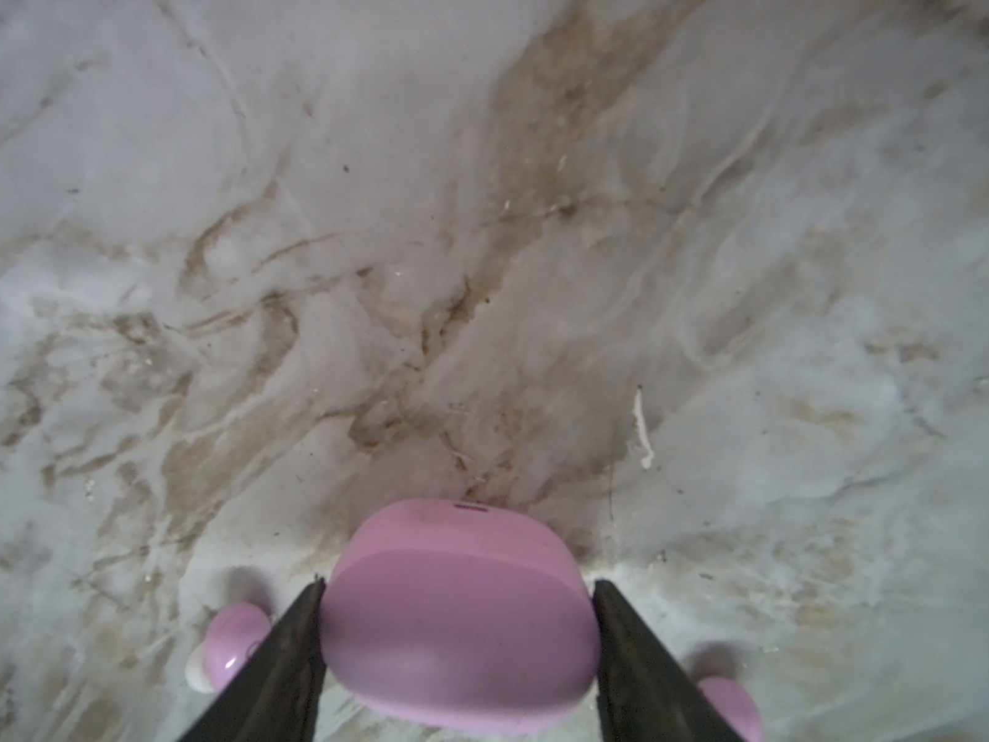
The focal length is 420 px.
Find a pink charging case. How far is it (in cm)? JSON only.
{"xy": [458, 619], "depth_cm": 8.3}
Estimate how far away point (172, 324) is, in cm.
10.1
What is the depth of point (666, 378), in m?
0.10
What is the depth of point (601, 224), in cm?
9.1
